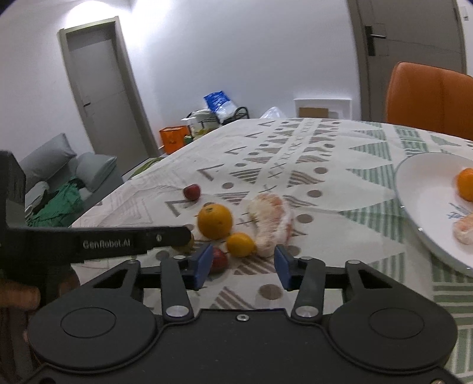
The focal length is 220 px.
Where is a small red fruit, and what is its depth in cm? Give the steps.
Position in the image: (219, 260)
Opposite edges: (218, 274), (221, 250)
Size in pixels = √((221 - 218)² + (274 - 250)²) = 24 px
True size ≈ 2.3 cm
Distance from the camera = focal length · true size / size in pixels = 220 · 2.3 / 24 = 21.1 cm
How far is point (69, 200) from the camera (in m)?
1.277
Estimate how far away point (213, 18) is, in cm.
151.0
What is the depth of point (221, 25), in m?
1.526
